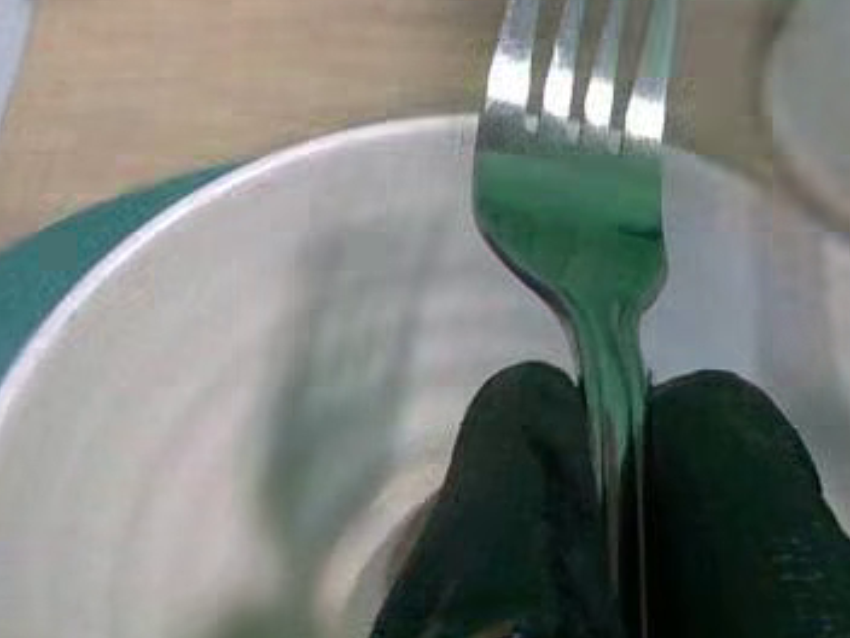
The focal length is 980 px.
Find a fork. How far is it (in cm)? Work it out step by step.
Location: (566, 192)
Edge pixels: (501, 256), (665, 265)
Apparent size = √((665 - 501)² + (265 - 256)²) = 164 px
Actual size ≈ 1.9 cm
Distance from the camera = focal length × actual size / apparent size = 980 × 1.9 / 164 = 11.4 cm
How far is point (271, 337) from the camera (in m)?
0.182
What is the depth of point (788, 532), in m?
0.068
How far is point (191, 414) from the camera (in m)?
0.177
